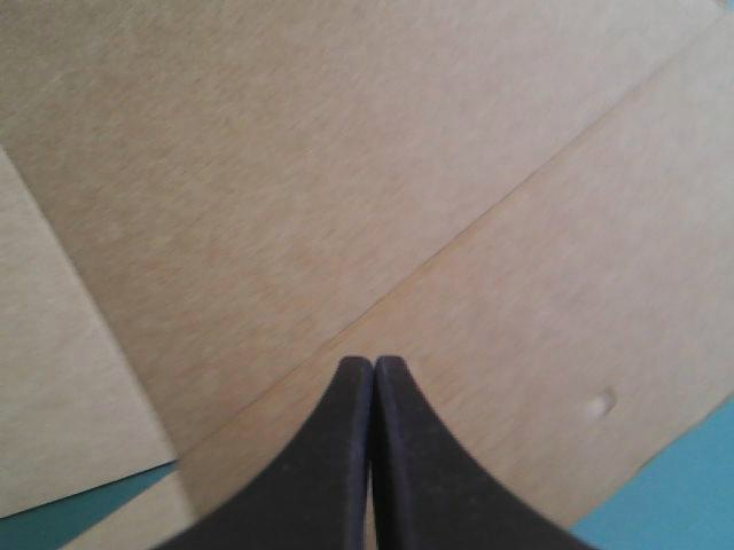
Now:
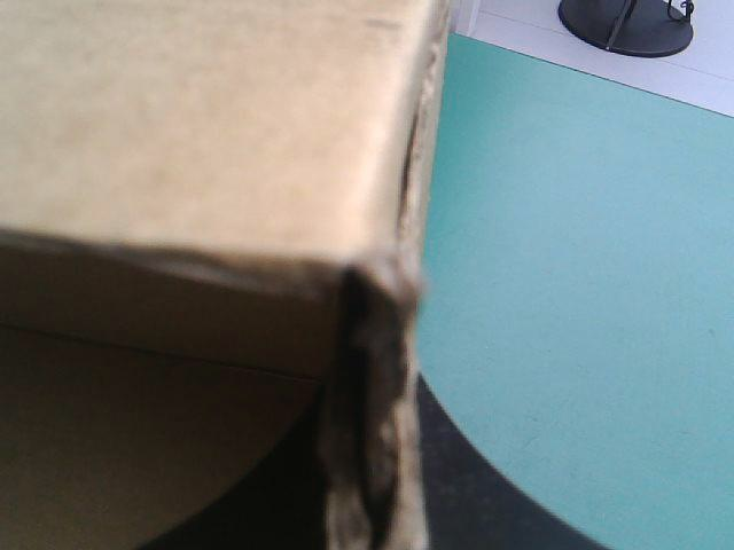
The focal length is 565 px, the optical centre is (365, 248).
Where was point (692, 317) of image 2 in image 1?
out of view
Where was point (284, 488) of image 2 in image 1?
on the gripper
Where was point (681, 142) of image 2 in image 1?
out of view
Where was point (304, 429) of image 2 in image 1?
on the gripper
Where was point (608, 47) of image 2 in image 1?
out of view
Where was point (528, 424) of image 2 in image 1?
out of view
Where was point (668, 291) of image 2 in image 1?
out of view
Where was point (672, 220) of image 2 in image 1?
out of view
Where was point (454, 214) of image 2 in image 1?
out of view
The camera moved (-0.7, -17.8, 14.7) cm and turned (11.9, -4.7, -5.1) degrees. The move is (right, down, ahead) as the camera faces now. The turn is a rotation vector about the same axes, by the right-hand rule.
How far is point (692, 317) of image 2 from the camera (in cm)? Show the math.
In image 1: out of view, so can't triangulate
Depth ~ 31.3 cm
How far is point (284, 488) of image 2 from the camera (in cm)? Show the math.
In image 1: it moves with the camera, so can't triangulate
Depth ~ 7.2 cm
